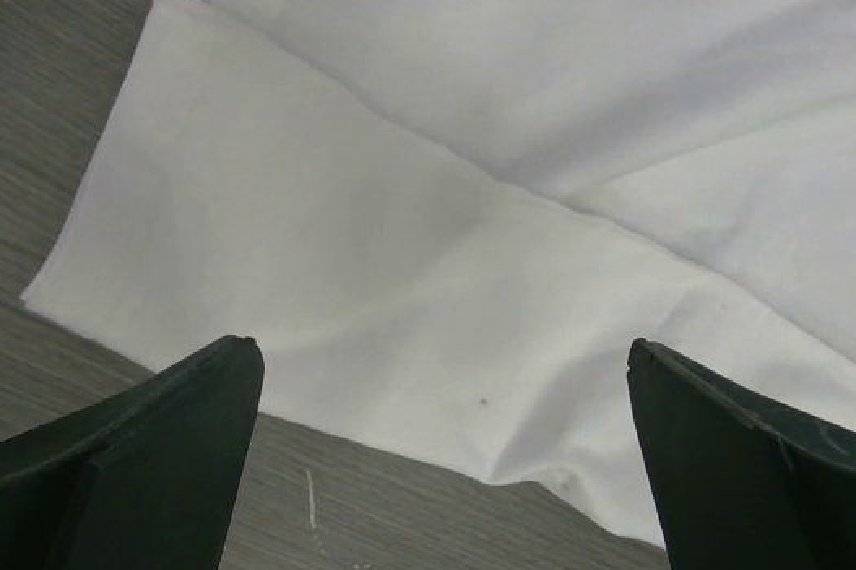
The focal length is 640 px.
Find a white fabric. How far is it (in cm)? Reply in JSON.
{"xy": [444, 317], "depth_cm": 23.4}
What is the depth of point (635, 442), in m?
0.261
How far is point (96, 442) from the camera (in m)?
0.085
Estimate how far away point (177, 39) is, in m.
0.199
